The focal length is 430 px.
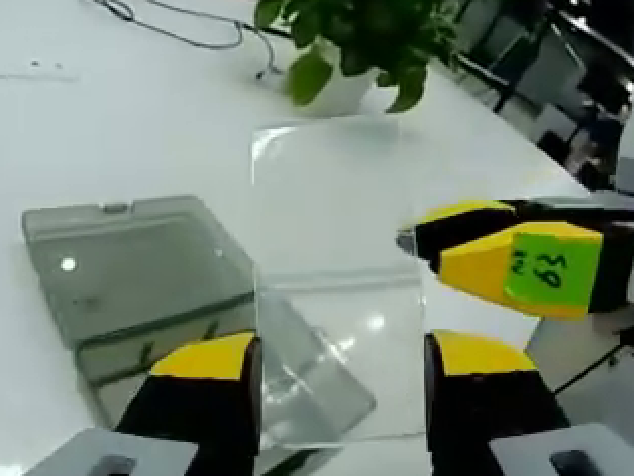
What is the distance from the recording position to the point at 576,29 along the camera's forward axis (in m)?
4.065

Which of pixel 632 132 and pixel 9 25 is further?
pixel 9 25

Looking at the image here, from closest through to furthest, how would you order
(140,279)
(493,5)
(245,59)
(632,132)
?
(632,132) → (140,279) → (245,59) → (493,5)

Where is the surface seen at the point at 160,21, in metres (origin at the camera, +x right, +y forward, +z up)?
(-0.312, 0.705, 0.404)

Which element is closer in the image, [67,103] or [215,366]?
[215,366]

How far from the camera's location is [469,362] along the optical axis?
0.091 metres

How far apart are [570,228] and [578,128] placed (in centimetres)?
496.5

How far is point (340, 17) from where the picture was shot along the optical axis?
59.3 cm

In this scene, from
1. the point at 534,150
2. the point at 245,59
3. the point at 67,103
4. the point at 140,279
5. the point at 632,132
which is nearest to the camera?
the point at 632,132

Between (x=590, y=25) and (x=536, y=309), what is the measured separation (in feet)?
18.542

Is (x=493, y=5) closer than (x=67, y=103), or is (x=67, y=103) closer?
(x=67, y=103)

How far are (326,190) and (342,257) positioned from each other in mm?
25

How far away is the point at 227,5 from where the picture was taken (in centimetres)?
100.1

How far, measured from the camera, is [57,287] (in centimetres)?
23.9

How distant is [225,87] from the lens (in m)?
0.628

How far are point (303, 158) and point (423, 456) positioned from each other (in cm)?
27.6

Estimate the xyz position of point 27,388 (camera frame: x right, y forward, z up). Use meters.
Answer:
(-0.174, 0.205, -0.102)

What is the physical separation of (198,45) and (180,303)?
588mm

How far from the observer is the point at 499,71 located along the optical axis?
1.836 meters

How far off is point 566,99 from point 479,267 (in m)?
5.163

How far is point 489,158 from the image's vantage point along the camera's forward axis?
3.433 ft

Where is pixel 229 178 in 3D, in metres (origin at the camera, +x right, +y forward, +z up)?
(-0.098, 0.465, 0.064)

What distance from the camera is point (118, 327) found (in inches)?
9.54
